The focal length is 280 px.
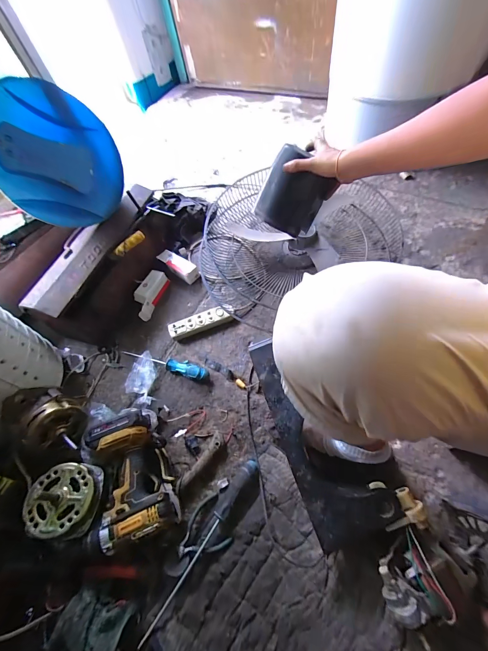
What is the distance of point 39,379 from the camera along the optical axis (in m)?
0.608

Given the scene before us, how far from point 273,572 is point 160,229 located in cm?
86.8

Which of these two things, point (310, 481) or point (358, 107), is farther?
point (358, 107)

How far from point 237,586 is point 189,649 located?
102 mm

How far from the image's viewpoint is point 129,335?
2.503ft

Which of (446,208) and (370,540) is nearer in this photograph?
(370,540)

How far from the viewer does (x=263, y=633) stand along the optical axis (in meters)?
0.435

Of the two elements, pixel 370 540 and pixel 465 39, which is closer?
pixel 370 540

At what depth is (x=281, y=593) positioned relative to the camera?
45.7 centimetres

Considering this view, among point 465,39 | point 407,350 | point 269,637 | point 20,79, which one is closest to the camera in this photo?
point 407,350

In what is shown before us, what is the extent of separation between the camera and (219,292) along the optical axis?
0.778 m

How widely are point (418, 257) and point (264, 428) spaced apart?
2.076 ft

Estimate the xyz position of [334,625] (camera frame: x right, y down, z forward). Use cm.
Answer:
(14.3, 47.1, 43.4)

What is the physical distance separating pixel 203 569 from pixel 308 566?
180mm

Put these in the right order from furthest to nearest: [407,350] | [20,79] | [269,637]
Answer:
1. [20,79]
2. [269,637]
3. [407,350]

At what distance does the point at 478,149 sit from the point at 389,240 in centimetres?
46.9

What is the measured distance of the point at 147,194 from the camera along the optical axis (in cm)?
81.7

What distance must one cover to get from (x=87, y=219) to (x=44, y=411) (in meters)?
0.492

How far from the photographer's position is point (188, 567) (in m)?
0.471

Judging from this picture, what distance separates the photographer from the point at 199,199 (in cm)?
102.0

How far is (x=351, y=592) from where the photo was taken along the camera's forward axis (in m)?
0.446

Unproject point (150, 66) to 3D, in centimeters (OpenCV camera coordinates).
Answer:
(-51.5, -142.7, 152.2)

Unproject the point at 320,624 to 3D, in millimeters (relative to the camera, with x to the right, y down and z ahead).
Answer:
(121, 472, 436)
